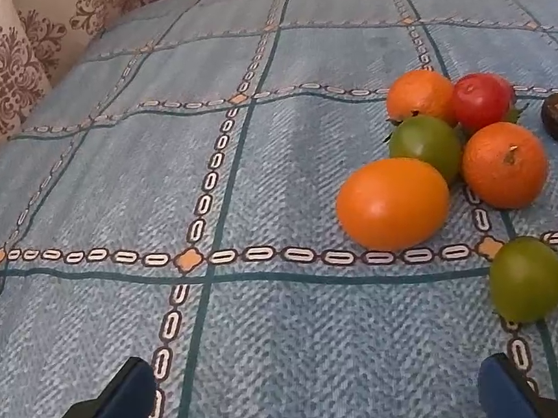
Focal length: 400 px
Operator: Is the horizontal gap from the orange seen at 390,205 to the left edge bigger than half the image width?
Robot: Yes
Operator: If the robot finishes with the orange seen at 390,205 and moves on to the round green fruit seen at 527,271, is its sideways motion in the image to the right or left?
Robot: Right
